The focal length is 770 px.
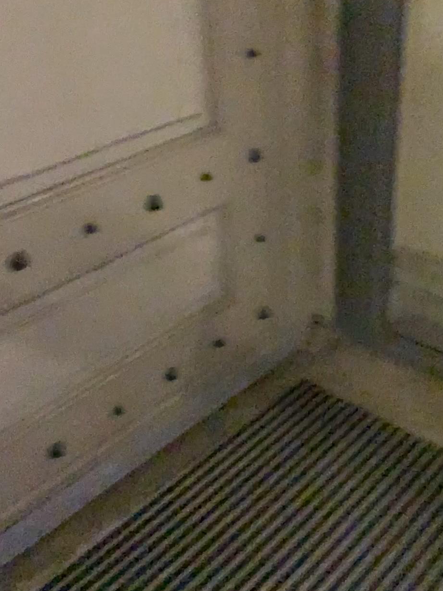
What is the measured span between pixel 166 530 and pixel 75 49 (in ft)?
3.67

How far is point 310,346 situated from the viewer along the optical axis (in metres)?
2.41

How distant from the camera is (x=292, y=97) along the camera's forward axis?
1.98 metres

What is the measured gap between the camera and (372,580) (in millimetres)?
1695

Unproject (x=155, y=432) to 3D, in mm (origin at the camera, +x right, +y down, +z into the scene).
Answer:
(-174, 363, 2054)

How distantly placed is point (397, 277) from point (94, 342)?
114cm

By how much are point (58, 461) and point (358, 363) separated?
38.3 inches

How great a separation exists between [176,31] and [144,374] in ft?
2.80

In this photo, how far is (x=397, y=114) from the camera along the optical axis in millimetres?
2287

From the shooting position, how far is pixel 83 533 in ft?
6.10

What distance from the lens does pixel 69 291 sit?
1717mm

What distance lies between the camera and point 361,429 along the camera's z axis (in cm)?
211

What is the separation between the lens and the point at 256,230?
82.6 inches

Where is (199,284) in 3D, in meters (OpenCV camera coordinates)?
(-0.06, -0.03, 2.03)

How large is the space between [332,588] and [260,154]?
106 centimetres

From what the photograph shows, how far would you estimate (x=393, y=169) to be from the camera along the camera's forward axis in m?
2.37

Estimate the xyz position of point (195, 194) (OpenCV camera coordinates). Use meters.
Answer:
(-0.07, -0.25, 1.90)
